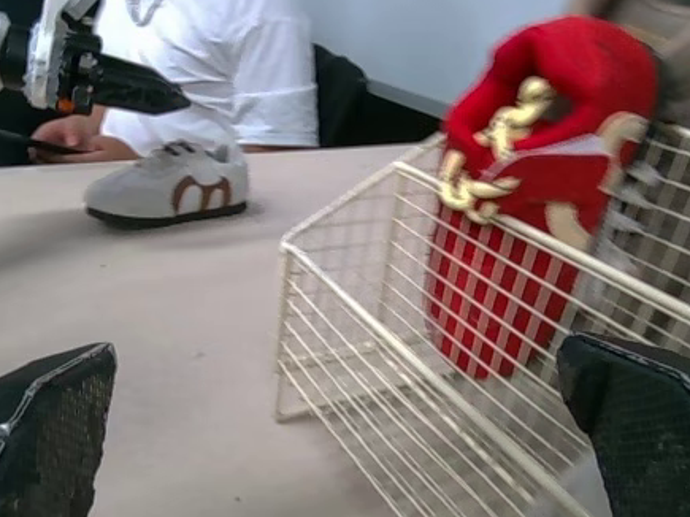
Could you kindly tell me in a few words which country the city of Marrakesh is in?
It is in Morocco

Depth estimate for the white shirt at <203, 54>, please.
38.9 in

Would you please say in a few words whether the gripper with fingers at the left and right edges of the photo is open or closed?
It is open

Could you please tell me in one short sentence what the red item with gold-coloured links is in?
The red item is in a wire basket.

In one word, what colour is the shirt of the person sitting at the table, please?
White

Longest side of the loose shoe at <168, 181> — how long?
5.8 in

